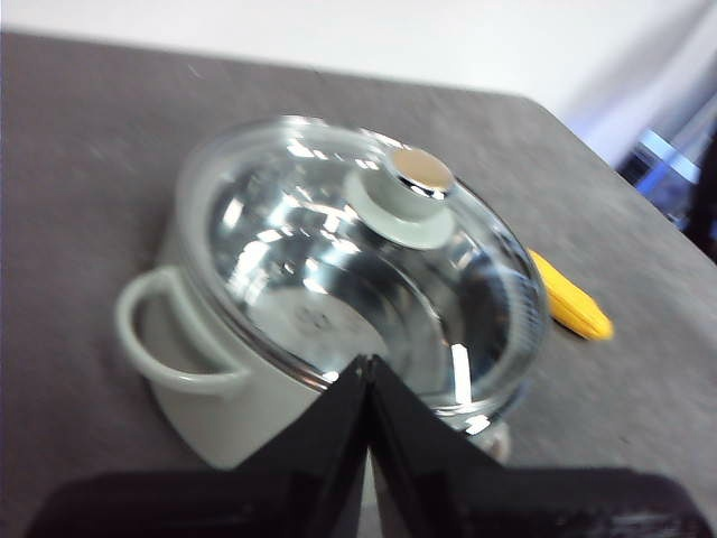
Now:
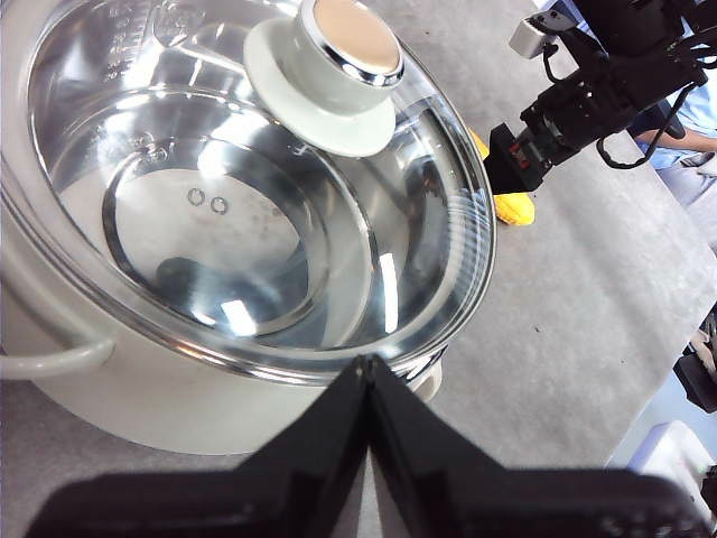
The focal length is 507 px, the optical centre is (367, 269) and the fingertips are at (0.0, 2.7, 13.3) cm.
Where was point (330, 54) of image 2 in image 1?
[402, 181]
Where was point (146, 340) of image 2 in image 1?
[276, 370]
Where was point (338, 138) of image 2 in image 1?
[411, 237]
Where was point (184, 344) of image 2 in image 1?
[307, 373]
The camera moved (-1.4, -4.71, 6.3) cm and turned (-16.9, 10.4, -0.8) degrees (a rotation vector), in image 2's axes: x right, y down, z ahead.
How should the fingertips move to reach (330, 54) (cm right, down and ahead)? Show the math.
In image 1: (402, 181)
Lens distortion: small
Corrected for the turn = (402, 181) rotated by (16.9, -10.4, 0.8) degrees = (310, 12)
Disparity in y = 12 - 54 = -42 px
Pixels from centre = 12 - 269 = -257 px
Depth = (focal length * move down - pixels from centre * move ahead) / disparity = (507 * (-4.71) - (-257) * 6.3) / (-42) = (-2387.97 - (-1619.1)) / (-42) = -768.87 / (-42) = 18.3 cm
Right of the camera = (x - centre x) * depth / focal length = (330 - 367) * 18.3 / 507 = -1.3 cm
Down from the camera = (y - centre y) * depth / focal length = (54 - 269) * 18.3 / 507 = -7.8 cm
Offset = (right, down, depth) - fingertips = (-1.3, -7.8, 18.3) - (0.0, 2.7, 13.3) = (-1.3, -10.5, 5.0) cm
Between the fingers? no
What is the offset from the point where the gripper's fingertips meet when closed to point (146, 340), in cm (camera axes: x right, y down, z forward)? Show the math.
In image 1: (276, 370)
Lens distortion: small
Corrected for the turn = (276, 370) rotated by (16.9, -10.4, 0.8) degrees = (178, 218)
Disparity in y = 218 - 340 = -122 px
Pixels from centre = 218 - 269 = -51 px
Depth = (focal length * move down - pixels from centre * move ahead) / disparity = (507 * (-4.71) - (-51) * 6.3) / (-122) = (-2387.97 - (-321.3)) / (-122) = -2066.67 / (-122) = 16.9 cm
Right of the camera = (x - centre x) * depth / focal length = (146 - 367) * 16.9 / 507 = -7.4 cm
Down from the camera = (y - centre y) * depth / focal length = (340 - 269) * 16.9 / 507 = 2.4 cm
Offset = (right, down, depth) - fingertips = (-7.4, 2.4, 16.9) - (0.0, 2.7, 13.3) = (-7.4, -0.3, 3.6) cm
Between the fingers? no
